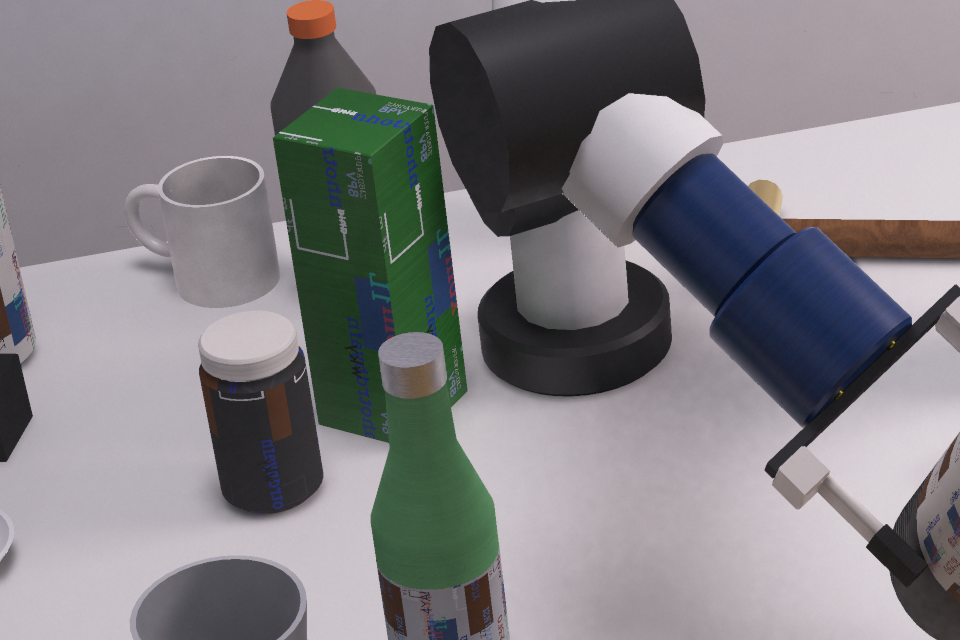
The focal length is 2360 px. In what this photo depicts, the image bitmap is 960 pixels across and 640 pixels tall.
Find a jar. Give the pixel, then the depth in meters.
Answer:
(260, 412), 1.335 meters

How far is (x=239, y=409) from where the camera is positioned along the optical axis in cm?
133.4

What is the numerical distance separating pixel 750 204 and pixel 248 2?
83.6 centimetres

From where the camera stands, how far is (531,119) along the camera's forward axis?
1060mm

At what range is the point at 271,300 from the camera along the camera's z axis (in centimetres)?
158.8

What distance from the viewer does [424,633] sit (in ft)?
3.715

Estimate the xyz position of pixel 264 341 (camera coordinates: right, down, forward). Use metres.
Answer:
(-0.122, 0.012, 1.335)

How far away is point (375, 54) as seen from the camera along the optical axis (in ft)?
6.128

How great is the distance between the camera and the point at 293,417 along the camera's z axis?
134.8 cm

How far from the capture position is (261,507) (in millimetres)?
1370

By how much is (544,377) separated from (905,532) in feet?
1.330

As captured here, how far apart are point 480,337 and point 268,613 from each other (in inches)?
13.83

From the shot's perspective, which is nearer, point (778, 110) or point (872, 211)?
point (872, 211)

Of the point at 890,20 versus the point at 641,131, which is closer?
the point at 641,131

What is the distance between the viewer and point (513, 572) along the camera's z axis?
1.309m

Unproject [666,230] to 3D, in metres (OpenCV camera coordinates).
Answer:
(0.085, -0.041, 1.072)

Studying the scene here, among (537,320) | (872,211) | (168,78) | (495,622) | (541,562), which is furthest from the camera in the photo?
(168,78)

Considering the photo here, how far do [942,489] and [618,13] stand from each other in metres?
0.266

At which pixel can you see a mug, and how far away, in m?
[213,230], 1.555 m
